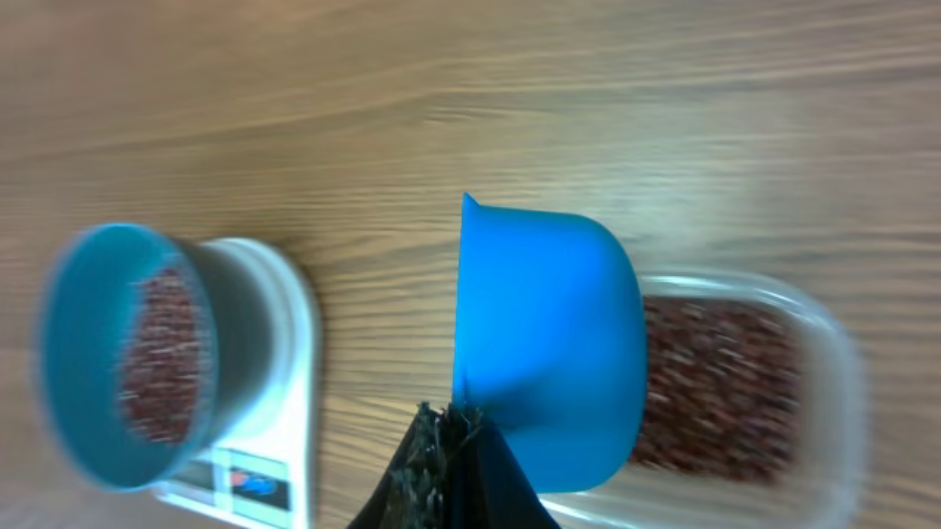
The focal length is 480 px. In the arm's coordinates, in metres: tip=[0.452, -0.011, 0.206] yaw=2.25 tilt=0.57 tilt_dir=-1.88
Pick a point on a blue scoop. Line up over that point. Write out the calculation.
Blue scoop: pixel (550, 340)
Where the gripper would land: (581, 332)
Offset right in the image: about 0.014 m (measured parallel to the ground, though from here the point appears left of the landing spot)
Offset up in the image: about 0.019 m
Image right, in the arm's axes = (cos(yaw), sin(yaw)) = (cos(2.25), sin(2.25)) = (-0.628, 0.778)
Image up, in the arm's axes = (-sin(yaw), cos(yaw)) = (-0.778, -0.628)
Move = offset right * image right + offset up * image up = 0.014 * (-0.628, 0.778) + 0.019 * (-0.778, -0.628) = (-0.024, -0.001) m
Target = tip + move = (0.452, -0.011) + (-0.024, -0.001) = (0.428, -0.012) m
Distance to move = sqrt((-0.024)^2 + (-0.001)^2) = 0.024 m
Already lined up (within 0.02 m)? 0.024 >= 0.02, so no
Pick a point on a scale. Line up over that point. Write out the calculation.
Scale: pixel (243, 484)
Where the gripper would land: (581, 332)
Offset right in the image: about -0.252 m
Offset up in the image: about -0.127 m
Image right, in the arm's axes = (cos(yaw), sin(yaw)) = (cos(2.25), sin(2.25)) = (-0.628, 0.778)
Image up, in the arm's axes = (-sin(yaw), cos(yaw)) = (-0.778, -0.628)
Move = offset right * image right + offset up * image up = -0.252 * (-0.628, 0.778) + (-0.127) * (-0.778, -0.628) = (0.257, -0.116) m
Target = tip + move = (0.452, -0.011) + (0.257, -0.116) = (0.709, -0.127) m
Distance to move = sqrt(0.257^2 + (-0.116)^2) = 0.282 m
Already lined up (within 0.02 m)? 0.282 >= 0.02, so no
